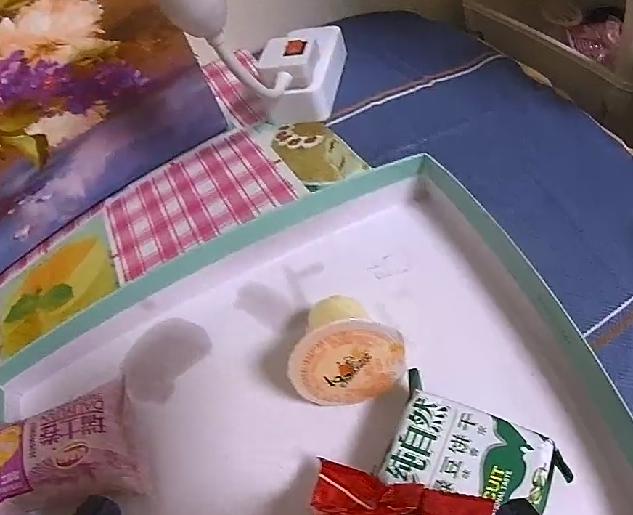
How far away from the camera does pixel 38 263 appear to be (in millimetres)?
304

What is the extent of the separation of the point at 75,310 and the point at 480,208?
9.79 inches

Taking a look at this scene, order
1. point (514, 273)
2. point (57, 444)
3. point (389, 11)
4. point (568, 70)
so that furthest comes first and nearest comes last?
1. point (389, 11)
2. point (568, 70)
3. point (514, 273)
4. point (57, 444)

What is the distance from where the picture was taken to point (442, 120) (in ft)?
0.983

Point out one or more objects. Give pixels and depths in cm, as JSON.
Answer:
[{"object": "tray", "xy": [476, 234], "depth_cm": 21.6}]

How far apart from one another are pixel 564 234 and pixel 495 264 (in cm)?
5.7

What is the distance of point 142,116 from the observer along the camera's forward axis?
307 mm

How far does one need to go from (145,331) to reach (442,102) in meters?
0.259

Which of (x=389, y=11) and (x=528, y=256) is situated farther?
(x=389, y=11)

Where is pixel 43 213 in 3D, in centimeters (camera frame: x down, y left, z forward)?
(-4.6, 21.3, 30.7)

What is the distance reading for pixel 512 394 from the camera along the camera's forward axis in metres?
0.176

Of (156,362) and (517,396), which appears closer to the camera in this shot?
(517,396)

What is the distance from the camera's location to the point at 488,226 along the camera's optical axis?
204mm

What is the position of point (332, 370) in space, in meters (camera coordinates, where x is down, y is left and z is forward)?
(0.045, -0.006, 0.173)

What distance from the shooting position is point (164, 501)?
0.174 meters

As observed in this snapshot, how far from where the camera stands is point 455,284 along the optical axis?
215mm

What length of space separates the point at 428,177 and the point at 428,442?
0.477 feet

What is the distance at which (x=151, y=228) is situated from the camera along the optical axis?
0.953ft
